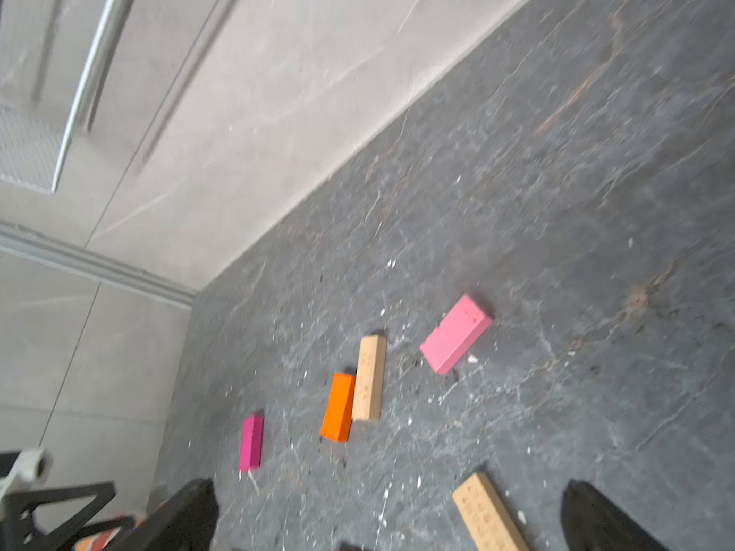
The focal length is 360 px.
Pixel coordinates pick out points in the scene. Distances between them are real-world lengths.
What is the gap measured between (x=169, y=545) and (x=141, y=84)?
0.58m

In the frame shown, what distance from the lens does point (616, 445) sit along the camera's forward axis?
19.6 centimetres

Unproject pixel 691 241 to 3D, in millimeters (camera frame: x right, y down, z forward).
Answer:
(198, -19, 205)

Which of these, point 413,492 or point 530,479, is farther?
point 413,492

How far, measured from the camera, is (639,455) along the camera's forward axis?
18.7 cm

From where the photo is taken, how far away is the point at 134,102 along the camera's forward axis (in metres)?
0.53

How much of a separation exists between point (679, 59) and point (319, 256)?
0.42m

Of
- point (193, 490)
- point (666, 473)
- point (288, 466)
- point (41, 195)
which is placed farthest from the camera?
point (41, 195)

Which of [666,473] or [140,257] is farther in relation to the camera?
[140,257]

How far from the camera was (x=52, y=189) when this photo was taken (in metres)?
0.60

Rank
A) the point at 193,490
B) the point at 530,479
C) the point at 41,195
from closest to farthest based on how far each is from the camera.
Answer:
the point at 193,490, the point at 530,479, the point at 41,195

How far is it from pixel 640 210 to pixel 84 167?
77.2 cm

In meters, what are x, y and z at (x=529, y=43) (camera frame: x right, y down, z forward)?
(0.167, -0.222, 0.365)

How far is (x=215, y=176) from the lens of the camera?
2.030 ft

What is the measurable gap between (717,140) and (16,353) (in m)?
1.03

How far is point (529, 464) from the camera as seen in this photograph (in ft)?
0.74

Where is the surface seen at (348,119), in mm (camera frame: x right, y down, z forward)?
(-25, -208, 525)

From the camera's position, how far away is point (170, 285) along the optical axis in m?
0.88

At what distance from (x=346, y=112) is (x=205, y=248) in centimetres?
41.9

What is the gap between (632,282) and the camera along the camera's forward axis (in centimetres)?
22.0

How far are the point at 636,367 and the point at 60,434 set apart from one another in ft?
2.99

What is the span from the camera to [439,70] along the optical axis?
0.46 metres
